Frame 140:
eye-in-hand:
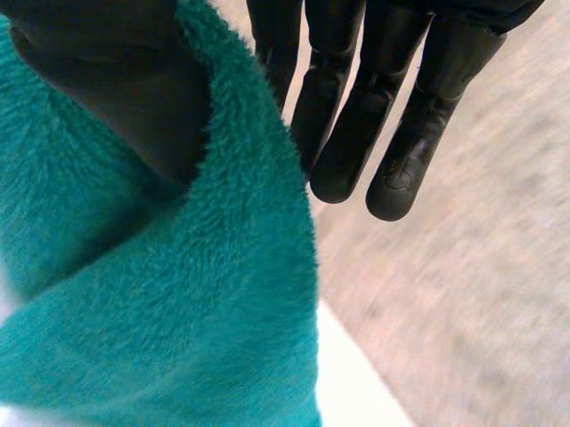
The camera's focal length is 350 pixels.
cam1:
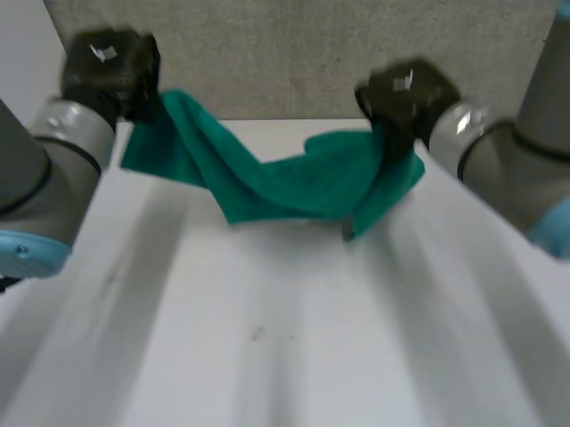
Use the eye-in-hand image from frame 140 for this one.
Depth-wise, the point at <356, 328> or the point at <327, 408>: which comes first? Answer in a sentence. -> Looking at the point at <356, 328> and the point at <327, 408>, what sits nearer the lens is the point at <327, 408>.
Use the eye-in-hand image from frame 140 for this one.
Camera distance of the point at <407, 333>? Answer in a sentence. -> Seen from the camera, the point at <407, 333> lies at a depth of 58.8 centimetres.
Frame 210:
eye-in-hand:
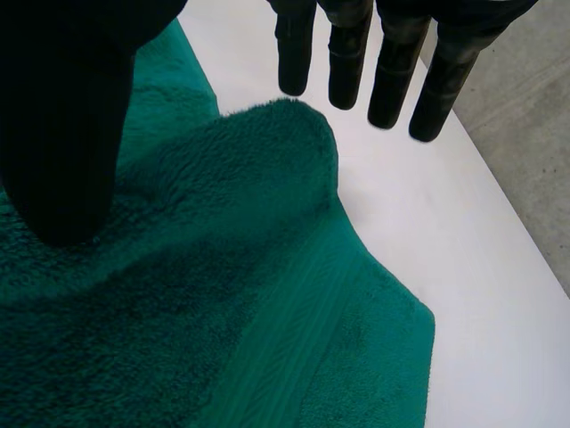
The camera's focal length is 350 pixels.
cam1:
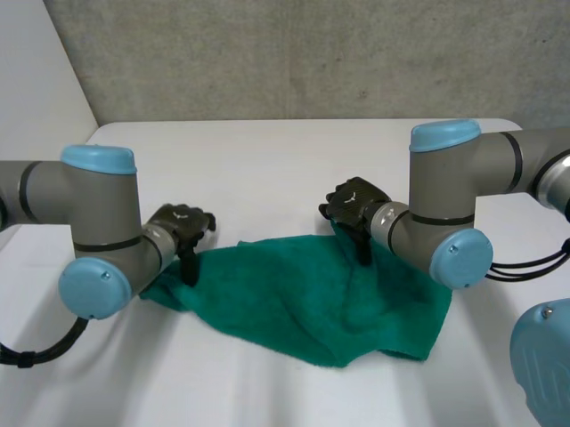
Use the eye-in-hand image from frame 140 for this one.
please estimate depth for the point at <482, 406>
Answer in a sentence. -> The camera is separated from the point at <482, 406> by 53.1 centimetres.
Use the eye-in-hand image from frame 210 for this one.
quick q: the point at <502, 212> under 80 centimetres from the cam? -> yes
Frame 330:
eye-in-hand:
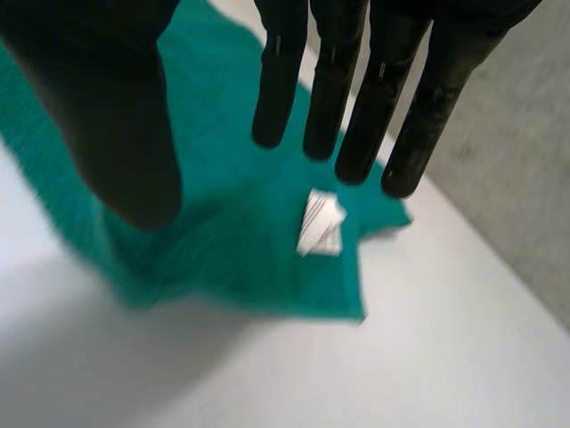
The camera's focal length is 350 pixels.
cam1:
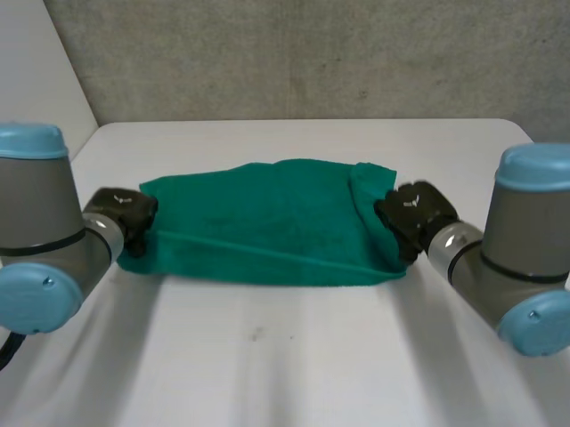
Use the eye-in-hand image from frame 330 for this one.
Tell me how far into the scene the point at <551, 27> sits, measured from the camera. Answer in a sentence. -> From the lens, the point at <551, 27> is about 49.0 centimetres away.
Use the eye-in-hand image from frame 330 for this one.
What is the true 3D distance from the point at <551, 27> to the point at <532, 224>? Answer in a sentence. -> As the crow flies, the point at <551, 27> to the point at <532, 224> is 28.7 centimetres.
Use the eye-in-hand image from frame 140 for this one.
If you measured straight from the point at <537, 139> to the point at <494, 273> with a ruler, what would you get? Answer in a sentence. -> Measured point to point, the point at <537, 139> and the point at <494, 273> are 20.7 centimetres apart.
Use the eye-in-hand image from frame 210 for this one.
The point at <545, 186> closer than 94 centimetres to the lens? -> yes
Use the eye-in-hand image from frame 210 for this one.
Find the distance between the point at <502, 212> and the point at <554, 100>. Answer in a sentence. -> As the crow flies, the point at <502, 212> to the point at <554, 100> is 16.5 centimetres.
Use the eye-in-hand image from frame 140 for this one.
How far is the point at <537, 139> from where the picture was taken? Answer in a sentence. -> The z-distance from the camera to the point at <537, 139> is 50.8 centimetres.
